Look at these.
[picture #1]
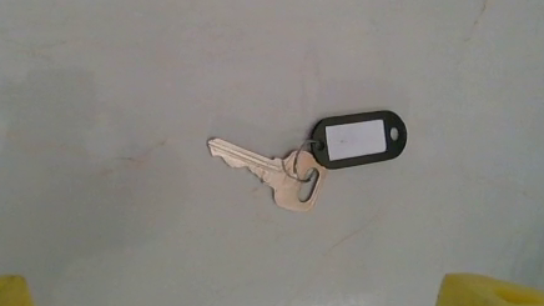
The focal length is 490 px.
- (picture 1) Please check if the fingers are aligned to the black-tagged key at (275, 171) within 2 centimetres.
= no
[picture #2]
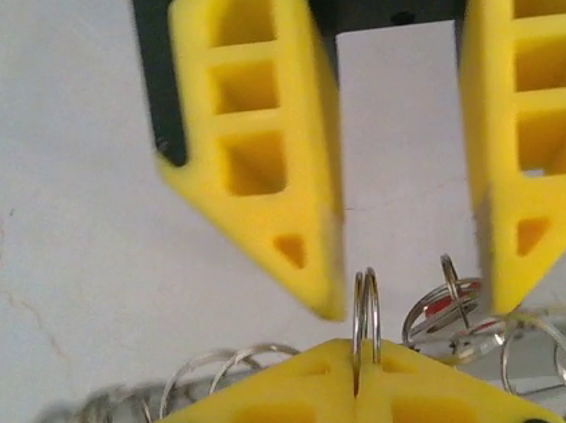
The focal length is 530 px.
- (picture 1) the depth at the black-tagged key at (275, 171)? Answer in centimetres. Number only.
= 19.9
